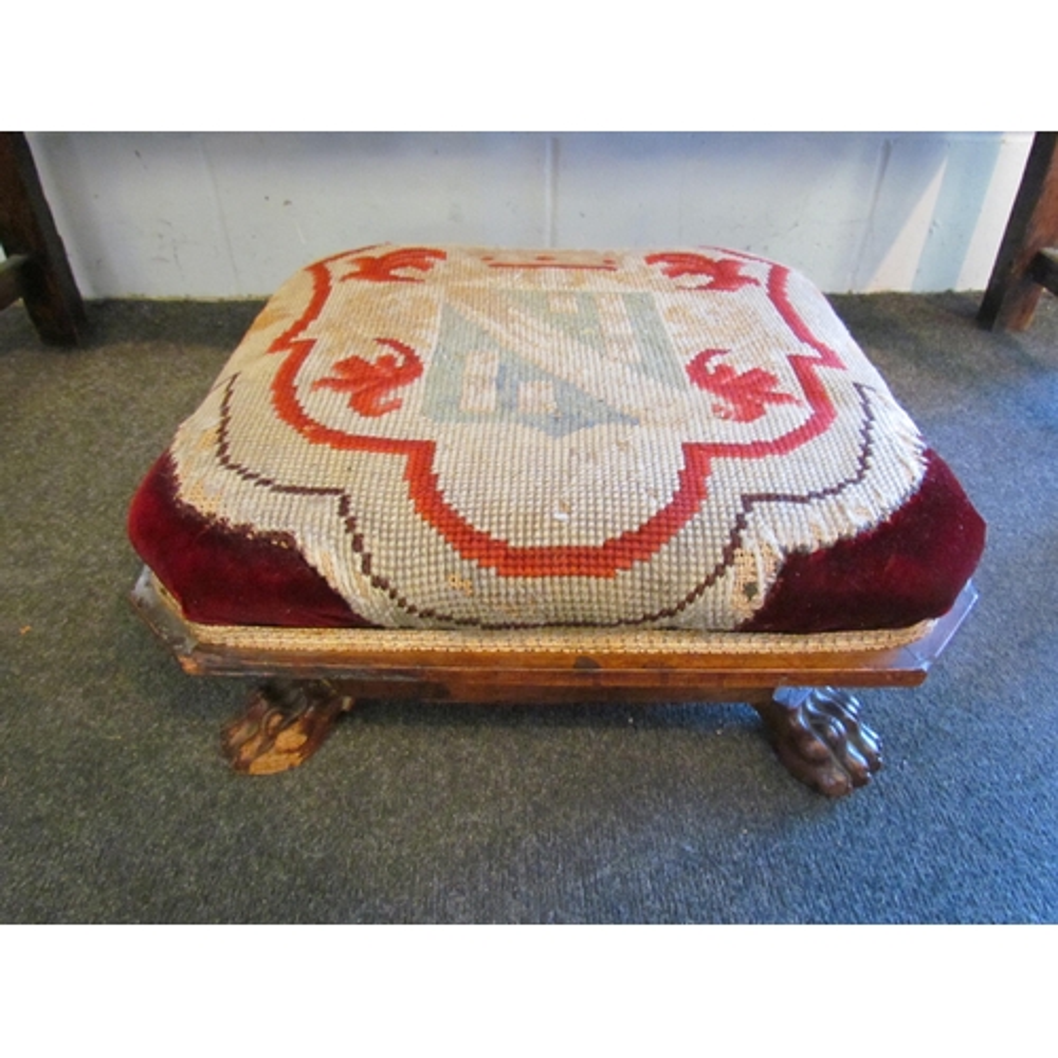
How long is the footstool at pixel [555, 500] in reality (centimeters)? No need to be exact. 37 cm
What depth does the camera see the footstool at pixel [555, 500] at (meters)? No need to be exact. 0.51 m
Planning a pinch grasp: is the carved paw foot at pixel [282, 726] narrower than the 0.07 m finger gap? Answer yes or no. Yes
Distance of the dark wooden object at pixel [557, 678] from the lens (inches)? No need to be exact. 22 in
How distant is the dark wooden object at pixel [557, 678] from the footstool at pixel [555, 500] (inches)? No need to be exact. 3 in
